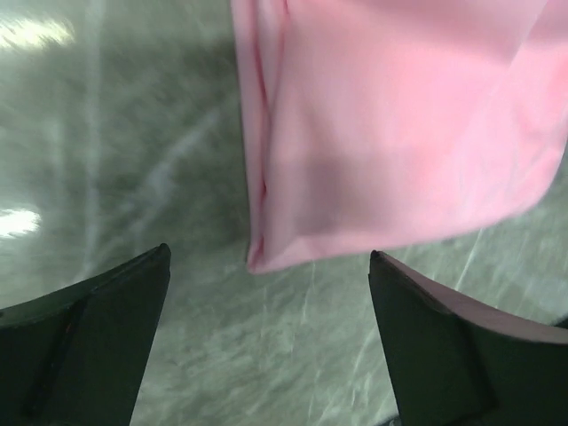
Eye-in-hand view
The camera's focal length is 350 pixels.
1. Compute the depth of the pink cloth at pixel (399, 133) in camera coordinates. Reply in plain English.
The pink cloth at pixel (399, 133) appears at a camera distance of 17.0 centimetres.
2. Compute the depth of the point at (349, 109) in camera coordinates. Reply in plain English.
The point at (349, 109) appears at a camera distance of 15.8 centimetres.
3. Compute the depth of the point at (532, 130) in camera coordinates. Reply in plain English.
The point at (532, 130) appears at a camera distance of 21.9 centimetres.
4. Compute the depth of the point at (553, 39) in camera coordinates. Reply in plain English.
The point at (553, 39) appears at a camera distance of 19.8 centimetres.
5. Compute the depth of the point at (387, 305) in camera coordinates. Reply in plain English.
The point at (387, 305) appears at a camera distance of 12.4 centimetres.
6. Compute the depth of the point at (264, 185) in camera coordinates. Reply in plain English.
The point at (264, 185) appears at a camera distance of 18.0 centimetres.
